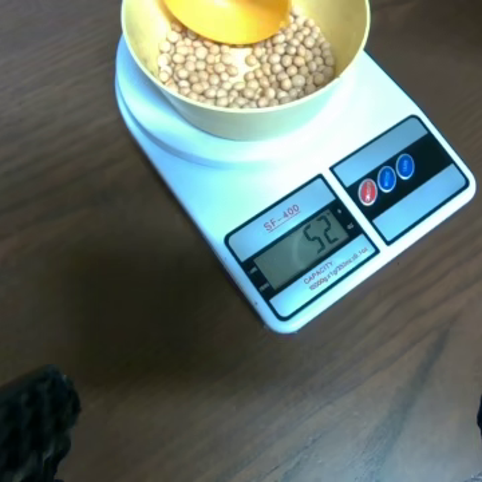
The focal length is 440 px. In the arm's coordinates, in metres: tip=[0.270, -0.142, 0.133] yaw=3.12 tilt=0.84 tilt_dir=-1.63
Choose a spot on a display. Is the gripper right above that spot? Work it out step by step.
Display: at (319, 236)
Spot straight below the gripper: (268, 407)
Gap right in the image ≈ 0.026 m
Gap up in the image ≈ 0.088 m
Image right, in the arm's axes = (cos(yaw), sin(yaw)) = (cos(3.12), sin(3.12)) = (-1.000, 0.022)
Image up, in the arm's axes = (-sin(yaw), cos(yaw)) = (-0.022, -1.000)
Move = gap right × image right + gap up × image up = 0.026 × (-1.000, 0.022) + 0.088 × (-0.022, -1.000) = (-0.028, -0.087) m
New position = tip + move = (0.270, -0.142) + (-0.028, -0.087) = (0.242, -0.229) m
Distance to move = √((-0.028)² + (-0.087)²) = 0.091 m
Lined up (within 0.02 m)? 0.091 ≥ 0.02, so no
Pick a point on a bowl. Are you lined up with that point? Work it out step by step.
Bowl: at (253, 121)
Spot straight below the gripper: (268, 407)
Gap right in the image ≈ -0.011 m
Gap up in the image ≈ 0.130 m
Image right, in the arm's axes = (cos(yaw), sin(yaw)) = (cos(3.12), sin(3.12)) = (-1.000, 0.022)
Image up, in the arm's axes = (-sin(yaw), cos(yaw)) = (-0.022, -1.000)
Move = gap right × image right + gap up × image up = -0.011 × (-1.000, 0.022) + 0.130 × (-0.022, -1.000) = (0.008, -0.130) m
New position = tip + move = (0.270, -0.142) + (0.008, -0.130) = (0.278, -0.272) m
Distance to move = √(0.008² + (-0.130)²) = 0.130 m
Lined up (within 0.02 m)? 0.130 ≥ 0.02, so no
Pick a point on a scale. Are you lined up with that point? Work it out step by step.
Scale: at (312, 201)
Spot straight below the gripper: (268, 407)
Gap right in the image ≈ 0.023 m
Gap up in the image ≈ 0.108 m
Image right, in the arm's axes = (cos(yaw), sin(yaw)) = (cos(3.12), sin(3.12)) = (-1.000, 0.022)
Image up, in the arm's axes = (-sin(yaw), cos(yaw)) = (-0.022, -1.000)
Move = gap right × image right + gap up × image up = 0.023 × (-1.000, 0.022) + 0.108 × (-0.022, -1.000) = (-0.025, -0.107) m
New position = tip + move = (0.270, -0.142) + (-0.025, -0.107) = (0.245, -0.249) m
Distance to move = √((-0.025)² + (-0.107)²) = 0.110 m
Lined up (within 0.02 m)? 0.110 ≥ 0.02, so no
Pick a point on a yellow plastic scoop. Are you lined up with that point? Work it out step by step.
Yellow plastic scoop: at (238, 22)
Spot straight below the gripper: (268, 407)
Gap right in the image ≈ -0.021 m
Gap up in the image ≈ 0.199 m
Image right, in the arm's axes = (cos(yaw), sin(yaw)) = (cos(3.12), sin(3.12)) = (-1.000, 0.022)
Image up, in the arm's axes = (-sin(yaw), cos(yaw)) = (-0.022, -1.000)
Move = gap right × image right + gap up × image up = -0.021 × (-1.000, 0.022) + 0.199 × (-0.022, -1.000) = (0.017, -0.199) m
New position = tip + move = (0.270, -0.142) + (0.017, -0.199) = (0.287, -0.341) m
Distance to move = √(0.017² + (-0.199)²) = 0.200 m
Lined up (within 0.02 m)? 0.200 ≥ 0.02, so no
